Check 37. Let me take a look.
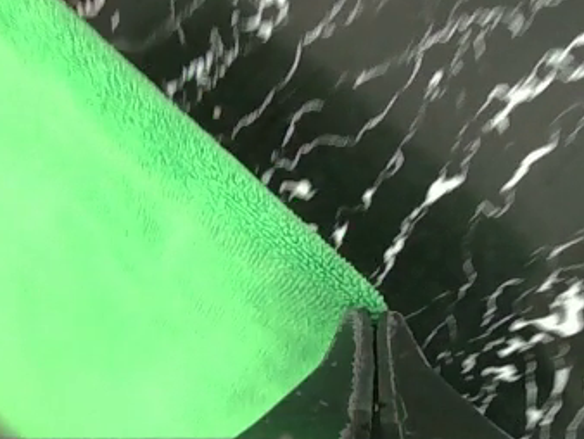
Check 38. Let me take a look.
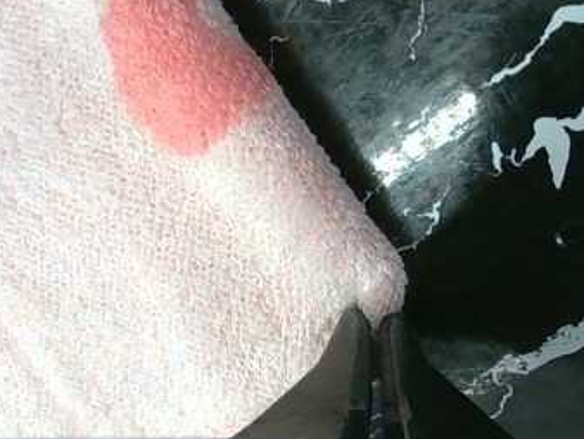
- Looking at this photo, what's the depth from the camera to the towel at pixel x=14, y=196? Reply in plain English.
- The towel at pixel x=14, y=196 sits about 0.174 m away.
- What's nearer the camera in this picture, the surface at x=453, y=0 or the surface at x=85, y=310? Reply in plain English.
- Closer: the surface at x=453, y=0
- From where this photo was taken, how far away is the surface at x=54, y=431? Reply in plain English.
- Looks like 0.199 m.
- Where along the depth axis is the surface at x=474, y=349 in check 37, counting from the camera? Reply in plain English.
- 0.452 m from the camera.
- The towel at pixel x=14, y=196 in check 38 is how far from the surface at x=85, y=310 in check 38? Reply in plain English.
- That's roughly 0.033 m.
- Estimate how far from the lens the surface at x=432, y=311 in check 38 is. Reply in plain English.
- 0.146 m from the camera.
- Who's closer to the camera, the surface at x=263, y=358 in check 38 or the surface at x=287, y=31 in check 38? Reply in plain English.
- The surface at x=287, y=31 in check 38 is closest.
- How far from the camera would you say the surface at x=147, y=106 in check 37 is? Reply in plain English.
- Roughly 0.152 m.
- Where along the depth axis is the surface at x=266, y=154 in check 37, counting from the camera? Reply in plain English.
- 0.488 m, roughly.
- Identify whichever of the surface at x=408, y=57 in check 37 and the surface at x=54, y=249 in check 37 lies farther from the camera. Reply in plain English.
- The surface at x=408, y=57 in check 37 is the farther one.
